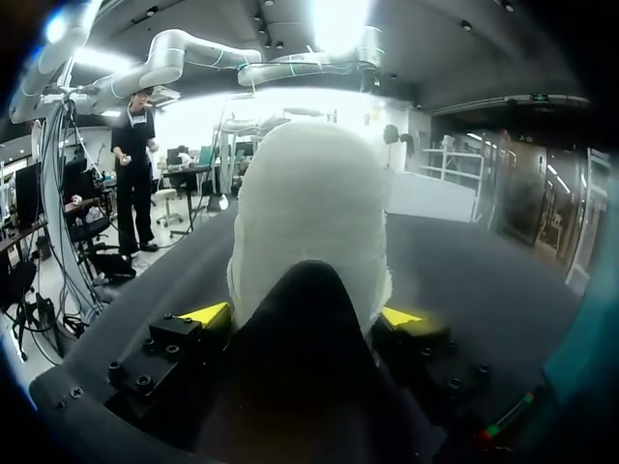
The spot at pixel column 454, row 324 has a depth from the camera of 5 inches.
The distance between the lens and the spot at pixel column 196, row 246 is 9 inches.
The camera is separated from the spot at pixel column 178, row 321 by 3 inches.
Measured in 3D, the distance from the spot at pixel column 157, row 160 to the spot at pixel column 178, row 321 is 225 inches.
The nearer to the camera, of the spot at pixel column 443, row 142 and the spot at pixel column 247, row 247, is the spot at pixel column 247, row 247.
